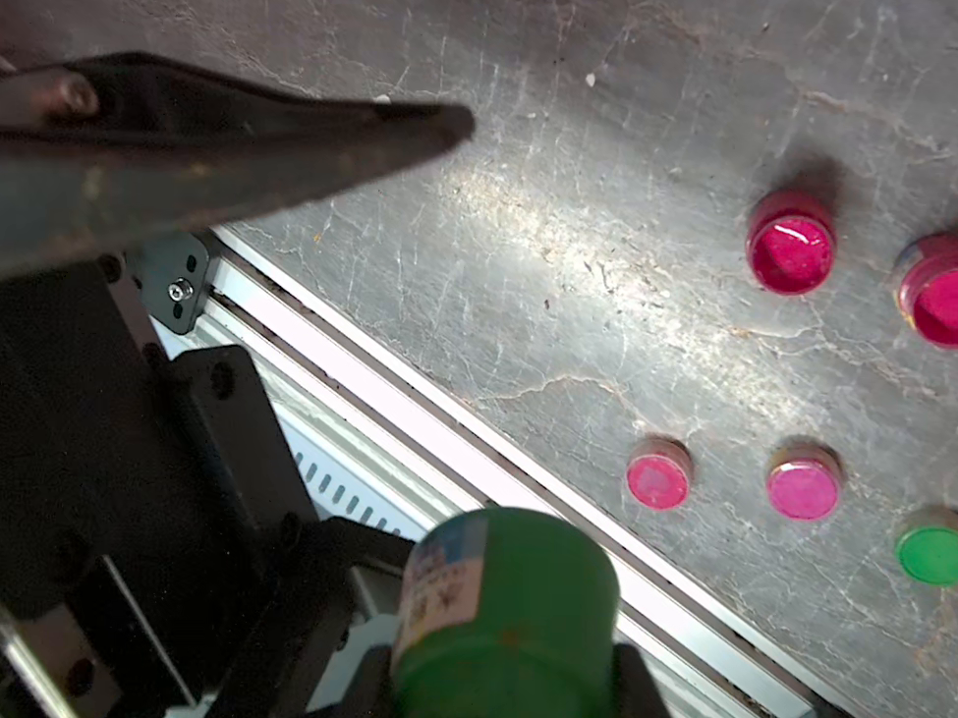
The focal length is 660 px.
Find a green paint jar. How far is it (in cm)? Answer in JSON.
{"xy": [509, 585], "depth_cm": 8.4}
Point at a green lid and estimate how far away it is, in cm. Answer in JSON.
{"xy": [941, 536], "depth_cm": 29.6}
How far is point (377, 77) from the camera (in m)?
0.31
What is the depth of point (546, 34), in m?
0.28
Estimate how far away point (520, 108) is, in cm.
29.7
